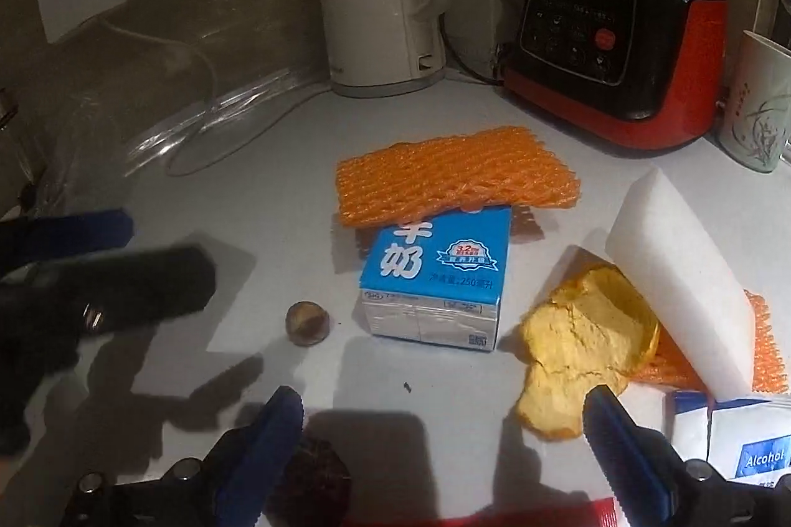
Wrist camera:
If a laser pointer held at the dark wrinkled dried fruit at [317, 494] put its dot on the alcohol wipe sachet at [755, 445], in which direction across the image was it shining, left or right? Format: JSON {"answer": "right"}
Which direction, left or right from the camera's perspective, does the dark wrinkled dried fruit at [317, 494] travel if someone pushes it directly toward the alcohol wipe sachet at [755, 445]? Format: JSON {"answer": "right"}
